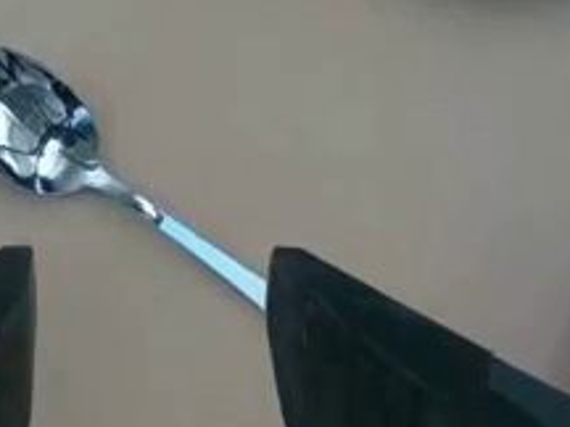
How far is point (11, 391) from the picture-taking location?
0.272 feet

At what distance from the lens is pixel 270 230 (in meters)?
0.288

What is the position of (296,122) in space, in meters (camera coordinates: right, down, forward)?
(0.003, -0.031, 0.295)

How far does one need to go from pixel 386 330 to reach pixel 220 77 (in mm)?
211

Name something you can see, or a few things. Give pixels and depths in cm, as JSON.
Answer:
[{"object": "spoon", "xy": [22, 122], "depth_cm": 24.7}]

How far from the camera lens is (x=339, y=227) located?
0.297m

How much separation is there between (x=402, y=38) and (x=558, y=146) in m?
0.068

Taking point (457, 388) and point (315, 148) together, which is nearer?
point (457, 388)

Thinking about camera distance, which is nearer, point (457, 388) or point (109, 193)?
point (457, 388)

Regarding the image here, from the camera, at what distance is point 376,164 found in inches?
11.99

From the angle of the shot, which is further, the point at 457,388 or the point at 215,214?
the point at 215,214

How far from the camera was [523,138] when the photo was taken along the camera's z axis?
32.7 centimetres

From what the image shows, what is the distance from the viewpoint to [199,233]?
0.918 feet

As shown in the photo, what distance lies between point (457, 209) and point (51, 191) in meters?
0.140

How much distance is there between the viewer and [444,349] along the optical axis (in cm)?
8.2

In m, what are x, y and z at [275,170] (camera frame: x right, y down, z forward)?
(-0.004, -0.015, 0.291)

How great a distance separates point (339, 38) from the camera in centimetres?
30.4

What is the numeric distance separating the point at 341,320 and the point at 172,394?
0.645ft
